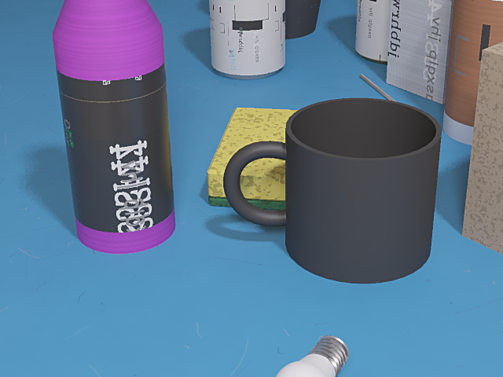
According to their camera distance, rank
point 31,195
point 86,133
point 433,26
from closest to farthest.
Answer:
point 86,133 → point 31,195 → point 433,26

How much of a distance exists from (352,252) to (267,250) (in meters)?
0.06

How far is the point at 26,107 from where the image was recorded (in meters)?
0.74

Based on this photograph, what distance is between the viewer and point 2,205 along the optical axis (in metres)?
0.59

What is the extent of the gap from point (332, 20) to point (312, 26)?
1.96 inches

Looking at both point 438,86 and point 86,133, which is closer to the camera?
point 86,133

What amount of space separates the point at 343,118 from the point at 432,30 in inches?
8.24

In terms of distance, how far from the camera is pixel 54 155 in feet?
2.16

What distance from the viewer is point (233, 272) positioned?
0.52 metres

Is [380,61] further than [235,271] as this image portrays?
Yes

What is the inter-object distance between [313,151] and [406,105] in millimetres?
86

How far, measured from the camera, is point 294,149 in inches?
19.33

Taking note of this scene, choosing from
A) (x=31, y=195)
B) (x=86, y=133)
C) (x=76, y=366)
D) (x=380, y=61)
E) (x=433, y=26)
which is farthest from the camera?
(x=380, y=61)

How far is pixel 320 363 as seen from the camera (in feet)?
1.33

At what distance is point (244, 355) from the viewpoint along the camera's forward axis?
447mm

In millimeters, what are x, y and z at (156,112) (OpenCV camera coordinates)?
(-54, -43, 508)

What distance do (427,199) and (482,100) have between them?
6.5cm

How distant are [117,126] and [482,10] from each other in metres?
0.28

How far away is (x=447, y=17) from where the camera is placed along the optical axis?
0.70m

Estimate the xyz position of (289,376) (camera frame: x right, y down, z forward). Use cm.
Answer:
(1.7, 8.4, 39.4)

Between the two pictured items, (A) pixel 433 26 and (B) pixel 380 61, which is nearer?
(A) pixel 433 26

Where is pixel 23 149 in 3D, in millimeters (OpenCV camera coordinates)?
(-172, -29, 669)

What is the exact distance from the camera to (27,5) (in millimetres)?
1014
